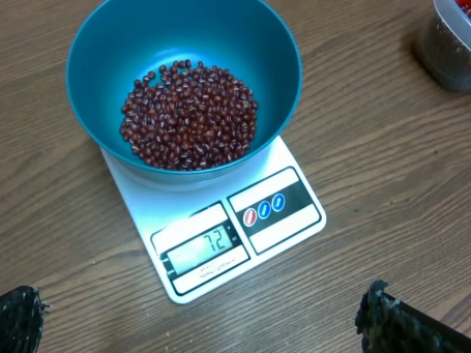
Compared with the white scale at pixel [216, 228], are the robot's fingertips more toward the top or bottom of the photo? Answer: Bottom
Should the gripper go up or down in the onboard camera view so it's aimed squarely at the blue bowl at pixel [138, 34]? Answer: Up
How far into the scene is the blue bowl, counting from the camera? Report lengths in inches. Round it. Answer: 11 in
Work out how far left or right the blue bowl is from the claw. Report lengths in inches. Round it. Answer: 2 in to the left
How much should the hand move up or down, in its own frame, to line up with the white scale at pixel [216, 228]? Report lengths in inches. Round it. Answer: 3 in down
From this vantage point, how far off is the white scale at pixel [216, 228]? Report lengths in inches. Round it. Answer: 11 in
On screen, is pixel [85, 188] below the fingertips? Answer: No
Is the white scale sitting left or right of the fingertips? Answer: Right
